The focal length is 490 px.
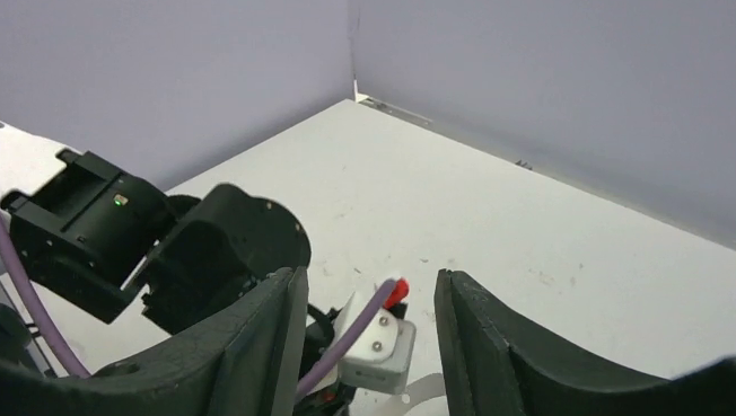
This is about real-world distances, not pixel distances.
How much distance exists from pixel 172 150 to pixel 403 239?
1.445 ft

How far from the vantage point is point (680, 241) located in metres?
0.66

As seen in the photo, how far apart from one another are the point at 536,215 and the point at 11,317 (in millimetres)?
657

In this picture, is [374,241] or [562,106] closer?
[374,241]

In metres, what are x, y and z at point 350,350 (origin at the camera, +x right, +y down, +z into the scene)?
(-0.010, 0.083, 0.284)

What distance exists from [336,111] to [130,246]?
789mm

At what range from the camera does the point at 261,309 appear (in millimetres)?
103

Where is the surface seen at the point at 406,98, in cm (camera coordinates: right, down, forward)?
(8.1, -22.7, 101.8)

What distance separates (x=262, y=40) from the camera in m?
0.89

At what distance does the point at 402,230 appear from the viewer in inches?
28.49

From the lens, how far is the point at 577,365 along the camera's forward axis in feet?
0.23

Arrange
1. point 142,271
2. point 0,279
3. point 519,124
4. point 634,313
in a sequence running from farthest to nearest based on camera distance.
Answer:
1. point 519,124
2. point 0,279
3. point 634,313
4. point 142,271

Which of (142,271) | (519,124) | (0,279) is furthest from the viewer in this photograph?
(519,124)

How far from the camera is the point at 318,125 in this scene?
1002 millimetres

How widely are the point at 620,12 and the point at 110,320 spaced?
2.227 ft

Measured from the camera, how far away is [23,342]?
48.8cm

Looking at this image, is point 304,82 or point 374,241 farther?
point 304,82

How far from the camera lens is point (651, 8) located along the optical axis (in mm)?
606

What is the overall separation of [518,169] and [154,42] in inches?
24.28

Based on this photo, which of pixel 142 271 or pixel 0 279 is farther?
pixel 0 279

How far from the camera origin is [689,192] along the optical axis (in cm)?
69.0

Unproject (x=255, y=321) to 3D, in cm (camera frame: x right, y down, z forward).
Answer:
(-2.2, 2.3, 9.7)

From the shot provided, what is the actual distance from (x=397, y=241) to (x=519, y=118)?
0.33 metres
